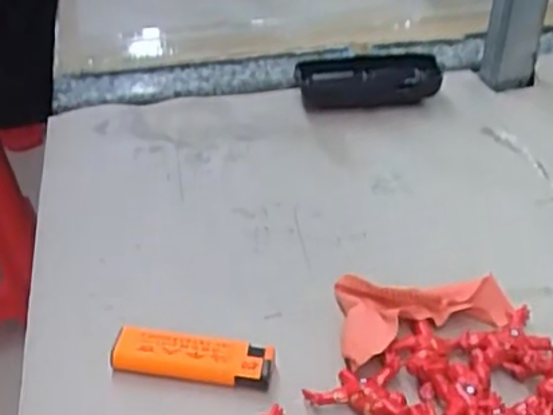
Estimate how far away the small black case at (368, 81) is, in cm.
60.7
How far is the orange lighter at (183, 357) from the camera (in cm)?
38.3
